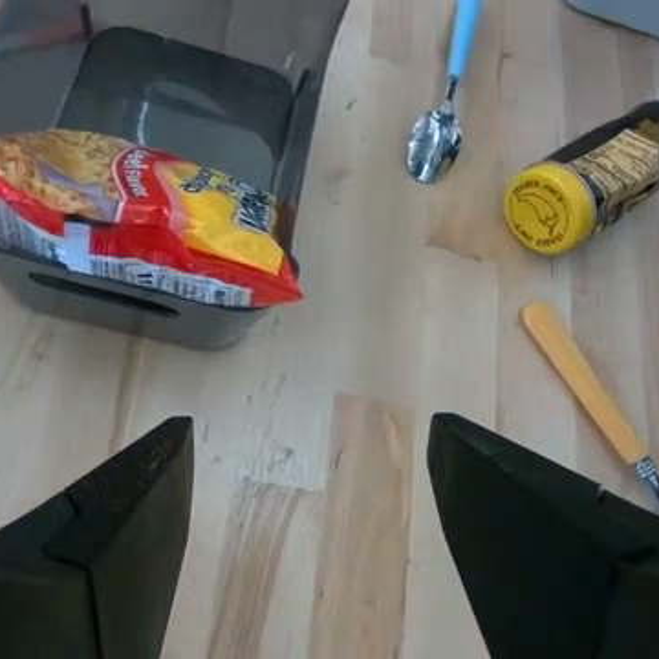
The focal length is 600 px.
If a line-scan sensor read this frame column by column starting from the left edge, which would it capture first, the yellow lid or the red-and-yellow noodle packet seen at 97,202? Answer: The red-and-yellow noodle packet.
If the robot finishes with the red-and-yellow noodle packet seen at 97,202 and moves on to the yellow lid, is its sideways motion in the image to the left or right? Answer: Right.
